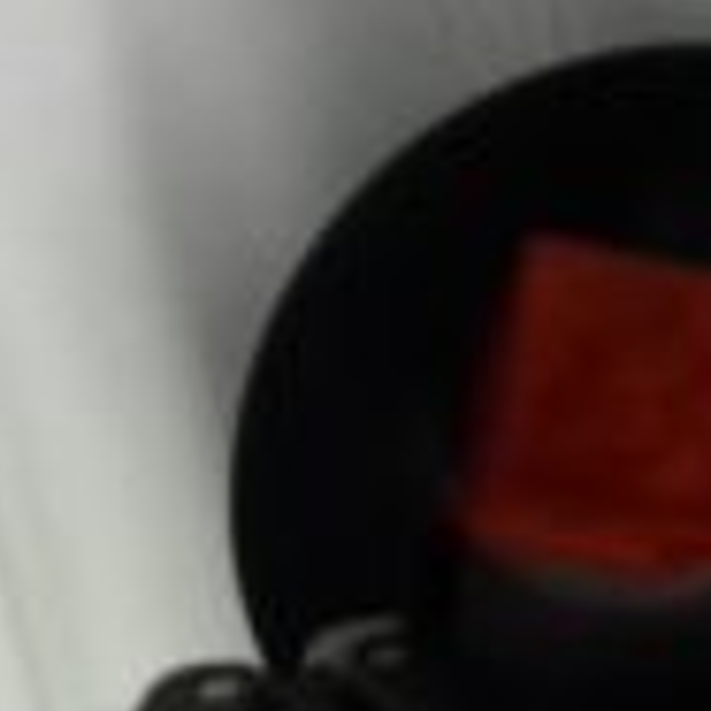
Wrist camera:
how far apart the surface at (340, 11) and the surface at (34, 309)
Measure in mm.
roughly 101 mm
depth from camera for the surface at (363, 523)
Measure in mm.
The camera is 208 mm from the surface at (363, 523).
Find a black bowl. Give the pixel, then the depth in mm.
(386, 363), 204 mm
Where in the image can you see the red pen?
I don't see a red pen.
